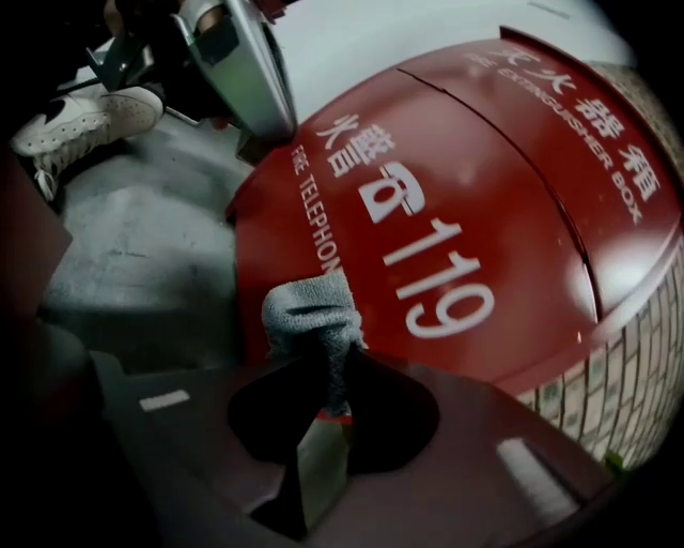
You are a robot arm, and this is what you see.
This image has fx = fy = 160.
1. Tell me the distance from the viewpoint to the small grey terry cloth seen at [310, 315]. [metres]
0.104
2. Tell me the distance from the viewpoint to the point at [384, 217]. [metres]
0.106
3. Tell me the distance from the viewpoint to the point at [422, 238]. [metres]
0.091
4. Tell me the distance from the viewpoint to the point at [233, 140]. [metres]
0.344
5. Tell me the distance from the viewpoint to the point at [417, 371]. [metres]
0.062
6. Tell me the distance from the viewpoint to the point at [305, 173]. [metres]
0.155
